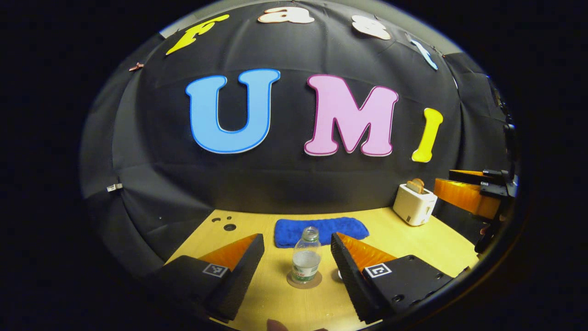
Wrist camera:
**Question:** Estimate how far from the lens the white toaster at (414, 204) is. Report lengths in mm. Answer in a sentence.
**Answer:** Measured from the camera, the white toaster at (414, 204) is 476 mm away.

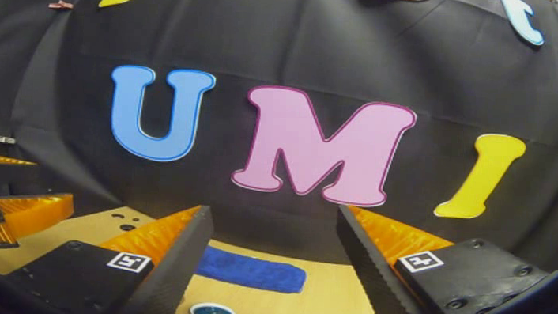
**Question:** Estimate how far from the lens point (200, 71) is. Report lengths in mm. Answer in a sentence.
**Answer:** Measured from the camera, point (200, 71) is 638 mm away.

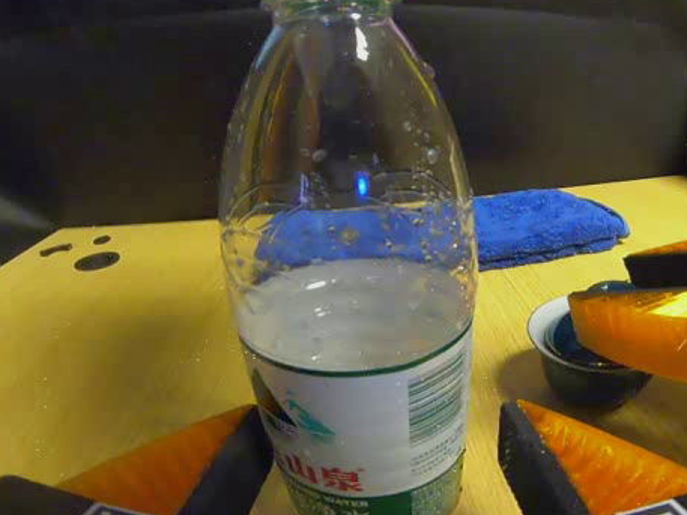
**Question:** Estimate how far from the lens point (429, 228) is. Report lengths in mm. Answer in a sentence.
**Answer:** Measured from the camera, point (429, 228) is 107 mm away.

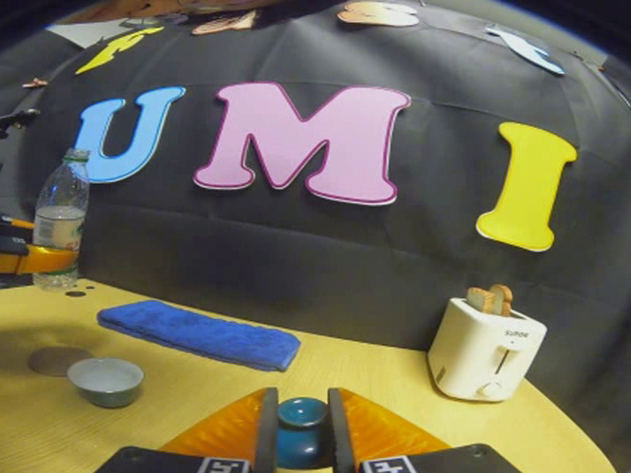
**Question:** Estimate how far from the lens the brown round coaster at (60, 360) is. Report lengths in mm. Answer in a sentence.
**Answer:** Measured from the camera, the brown round coaster at (60, 360) is 269 mm away.

